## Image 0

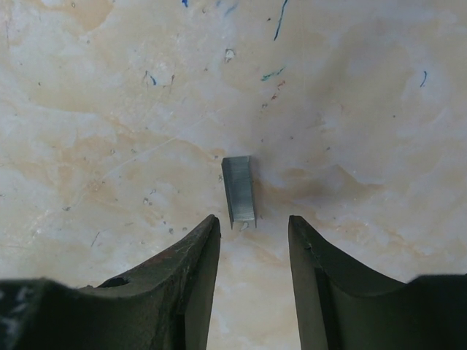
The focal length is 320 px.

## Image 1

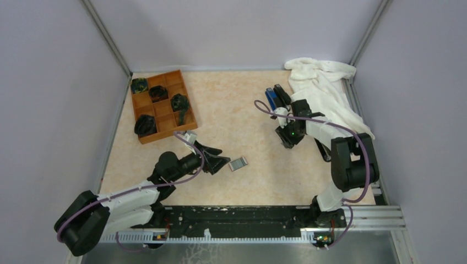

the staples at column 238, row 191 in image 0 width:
1.3cm
